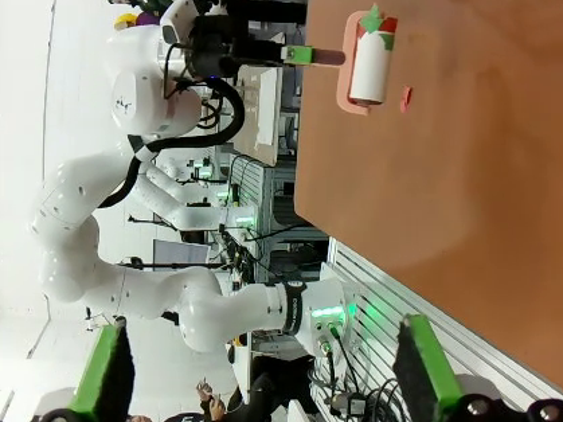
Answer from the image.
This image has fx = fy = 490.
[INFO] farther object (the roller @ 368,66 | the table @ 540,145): the roller
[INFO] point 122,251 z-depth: 376 centimetres
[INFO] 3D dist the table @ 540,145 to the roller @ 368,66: 24 centimetres
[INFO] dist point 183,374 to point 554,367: 310 centimetres
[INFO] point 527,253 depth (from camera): 49 centimetres
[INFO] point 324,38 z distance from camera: 120 centimetres
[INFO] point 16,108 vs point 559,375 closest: point 559,375
